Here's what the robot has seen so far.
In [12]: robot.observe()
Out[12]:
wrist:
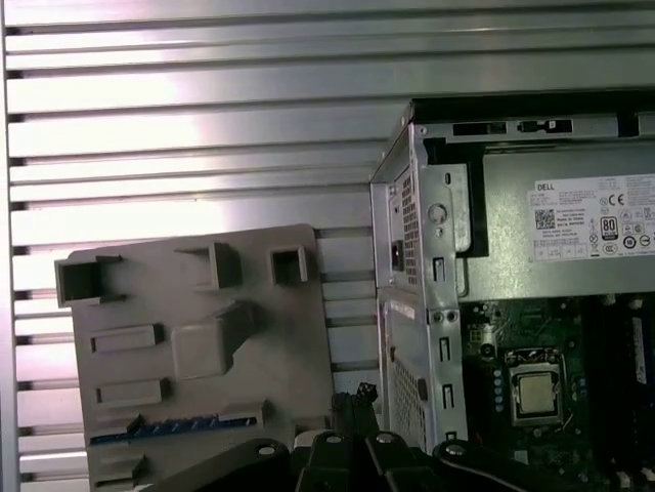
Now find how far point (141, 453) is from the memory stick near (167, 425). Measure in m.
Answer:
0.043 m.
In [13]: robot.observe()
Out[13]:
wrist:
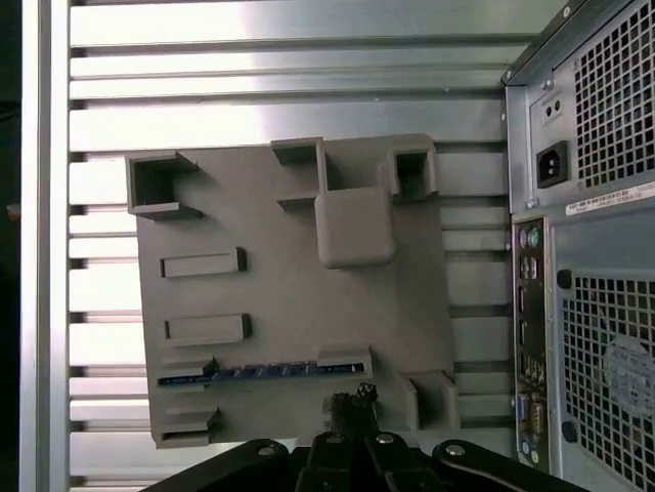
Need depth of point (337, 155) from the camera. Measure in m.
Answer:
0.291 m.
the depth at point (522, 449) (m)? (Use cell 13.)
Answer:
0.267 m.
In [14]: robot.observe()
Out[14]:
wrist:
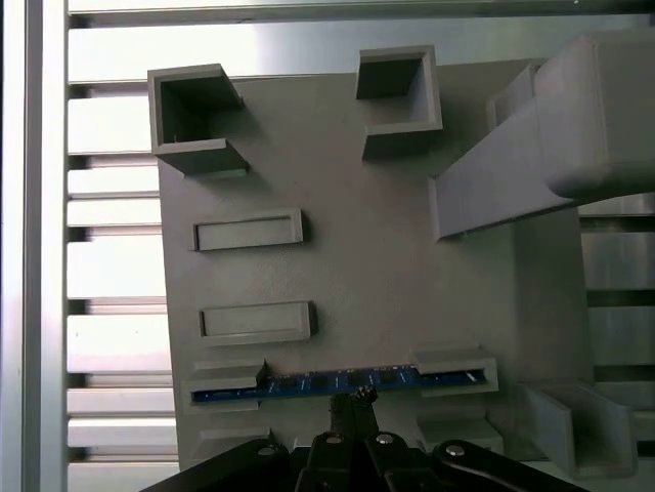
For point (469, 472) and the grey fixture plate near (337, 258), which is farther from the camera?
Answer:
The grey fixture plate near (337, 258).
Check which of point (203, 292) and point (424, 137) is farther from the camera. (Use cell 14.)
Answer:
Point (203, 292).
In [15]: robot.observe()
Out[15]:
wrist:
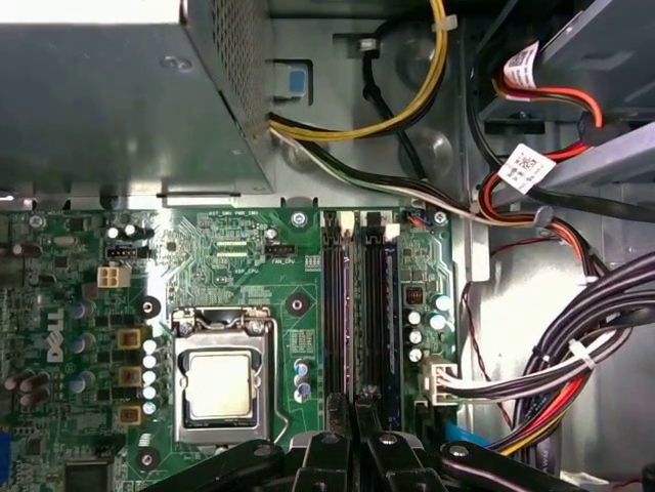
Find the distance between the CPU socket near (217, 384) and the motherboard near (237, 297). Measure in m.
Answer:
0.043 m.
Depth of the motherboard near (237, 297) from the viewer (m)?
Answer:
0.204 m.
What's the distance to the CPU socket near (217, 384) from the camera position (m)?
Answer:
0.196 m.
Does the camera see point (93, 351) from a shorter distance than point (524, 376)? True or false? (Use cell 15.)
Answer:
False.
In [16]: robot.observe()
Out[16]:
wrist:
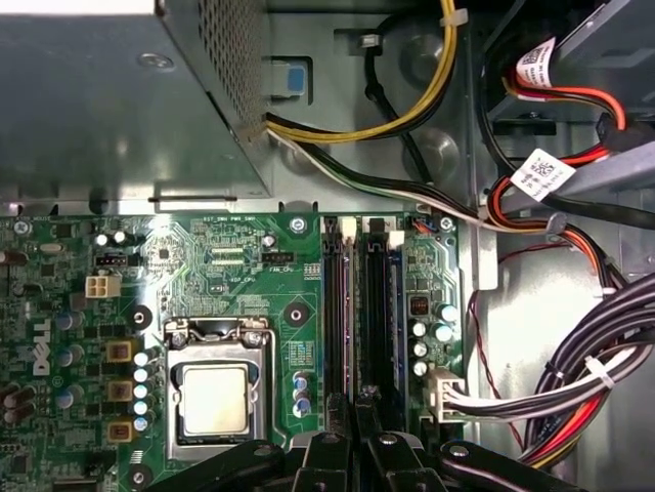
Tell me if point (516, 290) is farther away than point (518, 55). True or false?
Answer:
True.
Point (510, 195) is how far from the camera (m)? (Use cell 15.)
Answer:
0.175 m.
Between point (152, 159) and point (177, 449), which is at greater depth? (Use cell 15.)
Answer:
Point (177, 449).
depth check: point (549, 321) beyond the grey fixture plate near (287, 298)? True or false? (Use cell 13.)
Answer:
False.
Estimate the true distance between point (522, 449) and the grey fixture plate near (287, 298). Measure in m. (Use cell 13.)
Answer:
0.187 m.
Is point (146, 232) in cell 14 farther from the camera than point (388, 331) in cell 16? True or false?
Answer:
True.
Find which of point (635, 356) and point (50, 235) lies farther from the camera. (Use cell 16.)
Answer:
Point (50, 235).
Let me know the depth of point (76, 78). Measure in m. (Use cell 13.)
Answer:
0.304 m.
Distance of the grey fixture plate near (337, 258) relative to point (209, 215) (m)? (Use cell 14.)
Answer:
0.070 m.
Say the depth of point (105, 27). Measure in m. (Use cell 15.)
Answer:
0.068 m.
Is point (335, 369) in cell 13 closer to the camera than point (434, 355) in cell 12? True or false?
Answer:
False.
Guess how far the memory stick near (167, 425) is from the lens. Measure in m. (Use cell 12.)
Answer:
0.334 m.
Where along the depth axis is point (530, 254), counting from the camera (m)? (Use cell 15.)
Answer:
0.225 m.
